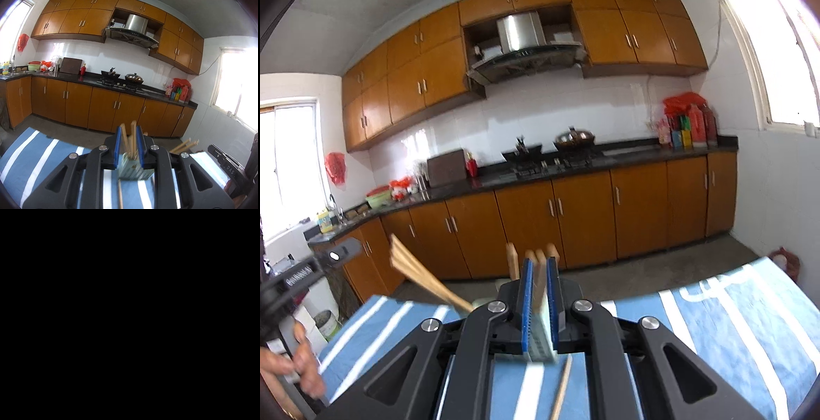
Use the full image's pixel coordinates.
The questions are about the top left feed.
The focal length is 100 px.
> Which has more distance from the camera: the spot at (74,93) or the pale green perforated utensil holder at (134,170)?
It's the spot at (74,93).
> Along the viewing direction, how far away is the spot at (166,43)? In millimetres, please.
1407 mm, roughly.
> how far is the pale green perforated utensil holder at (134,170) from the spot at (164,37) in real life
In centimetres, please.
Just about 188.2 cm.
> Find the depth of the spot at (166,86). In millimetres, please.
About 2071 mm.
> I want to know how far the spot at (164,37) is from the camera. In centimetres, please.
Its depth is about 135.8 cm.
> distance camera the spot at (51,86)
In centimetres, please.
I'd estimate 111.7 cm.
